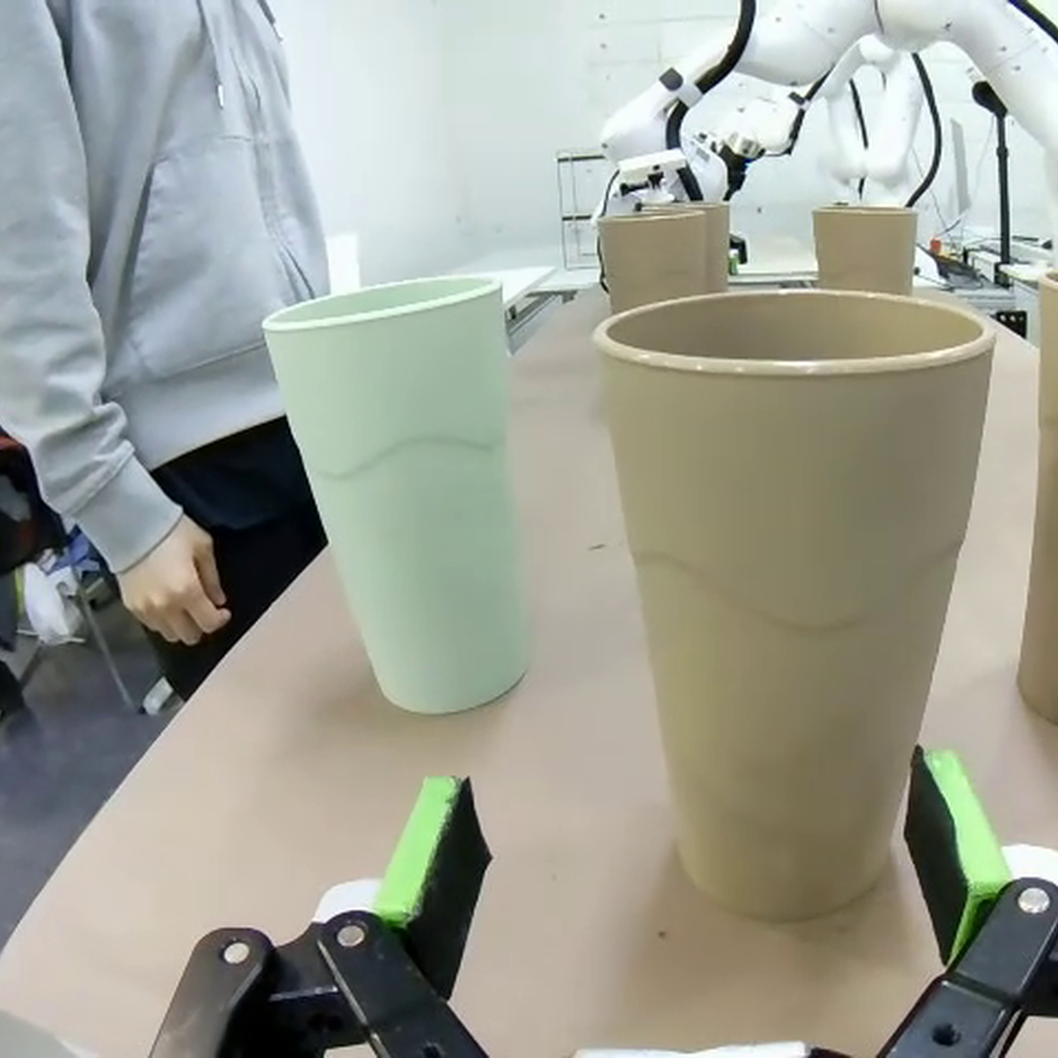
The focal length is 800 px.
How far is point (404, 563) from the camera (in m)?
0.285
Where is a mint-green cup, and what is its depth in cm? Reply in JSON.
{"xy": [391, 373], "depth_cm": 24.8}
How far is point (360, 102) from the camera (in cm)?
231.6
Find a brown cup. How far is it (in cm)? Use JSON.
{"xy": [799, 523], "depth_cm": 14.5}
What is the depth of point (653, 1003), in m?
0.186
